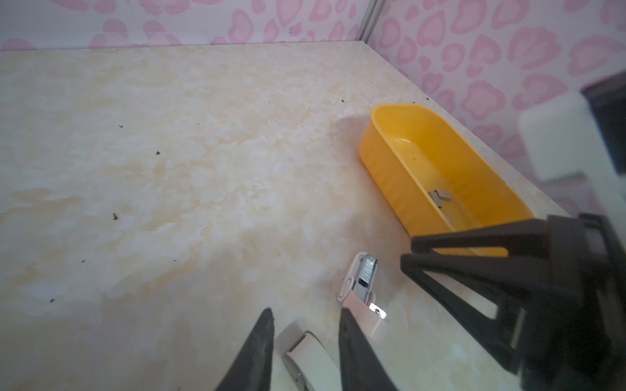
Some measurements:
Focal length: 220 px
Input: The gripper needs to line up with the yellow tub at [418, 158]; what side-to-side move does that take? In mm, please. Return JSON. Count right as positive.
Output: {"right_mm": 211}
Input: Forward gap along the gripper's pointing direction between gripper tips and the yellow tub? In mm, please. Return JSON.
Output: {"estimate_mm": 318}
